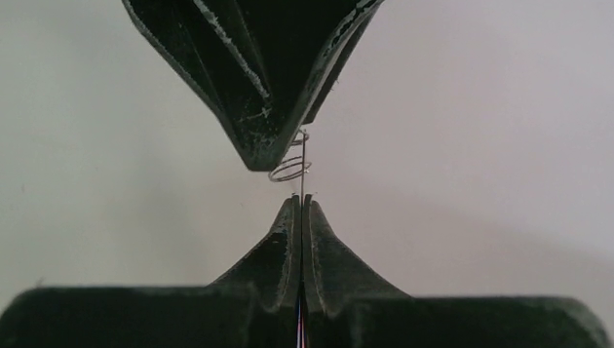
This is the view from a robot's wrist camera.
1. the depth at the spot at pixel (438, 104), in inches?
Approximately 28.4 inches.
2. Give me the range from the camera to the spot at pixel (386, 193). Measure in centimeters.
The spot at pixel (386, 193) sits about 78.6 centimeters away.
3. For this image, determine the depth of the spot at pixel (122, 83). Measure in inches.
I'd estimate 23.1 inches.
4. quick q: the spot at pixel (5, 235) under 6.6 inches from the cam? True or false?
false
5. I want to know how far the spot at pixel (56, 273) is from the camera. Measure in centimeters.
Maybe 41.5 centimeters.
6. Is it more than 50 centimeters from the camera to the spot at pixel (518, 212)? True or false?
true
